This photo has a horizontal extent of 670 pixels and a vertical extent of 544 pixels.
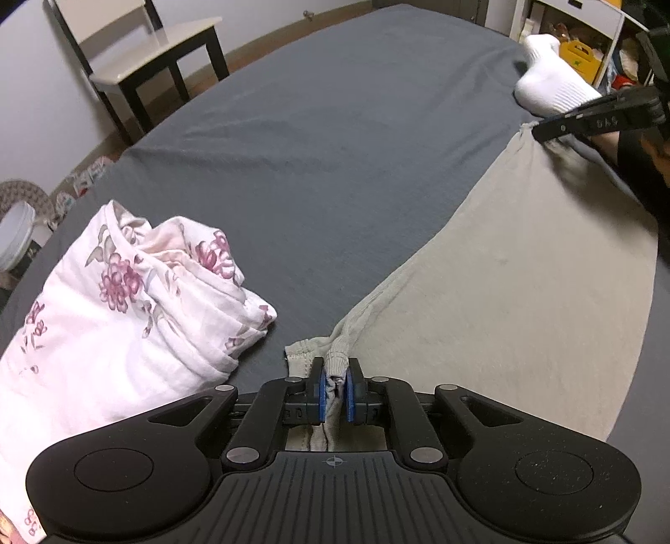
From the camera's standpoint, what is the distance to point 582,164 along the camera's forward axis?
0.228m

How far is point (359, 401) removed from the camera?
3.96 inches

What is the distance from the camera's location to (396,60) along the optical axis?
12.22 inches

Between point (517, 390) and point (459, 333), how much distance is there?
0.165 feet

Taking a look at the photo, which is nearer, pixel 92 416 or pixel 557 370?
pixel 92 416

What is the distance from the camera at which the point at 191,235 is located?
0.155 metres

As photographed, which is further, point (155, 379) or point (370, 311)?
point (370, 311)

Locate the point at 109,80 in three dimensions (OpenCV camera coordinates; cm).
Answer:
(-67.1, -62.5, 58.9)

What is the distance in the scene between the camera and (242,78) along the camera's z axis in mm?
305

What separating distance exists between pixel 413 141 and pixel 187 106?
257mm

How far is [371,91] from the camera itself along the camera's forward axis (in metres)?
0.275

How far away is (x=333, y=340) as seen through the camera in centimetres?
16.8

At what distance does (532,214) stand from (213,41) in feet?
3.648

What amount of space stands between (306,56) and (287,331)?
1.172ft

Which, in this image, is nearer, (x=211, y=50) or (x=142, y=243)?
(x=142, y=243)

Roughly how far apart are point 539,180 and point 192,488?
0.293 m

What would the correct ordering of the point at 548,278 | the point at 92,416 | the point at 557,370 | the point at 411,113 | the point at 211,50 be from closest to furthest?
the point at 92,416
the point at 557,370
the point at 548,278
the point at 411,113
the point at 211,50

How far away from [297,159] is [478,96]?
8.87 inches

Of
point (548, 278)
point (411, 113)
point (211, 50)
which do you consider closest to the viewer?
point (548, 278)

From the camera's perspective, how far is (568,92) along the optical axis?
244 millimetres

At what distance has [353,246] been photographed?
0.199 meters

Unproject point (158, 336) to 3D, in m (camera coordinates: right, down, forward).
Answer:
(-0.088, 0.023, 0.138)

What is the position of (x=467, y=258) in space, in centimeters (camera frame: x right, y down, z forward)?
(8.4, -2.0, 18.5)
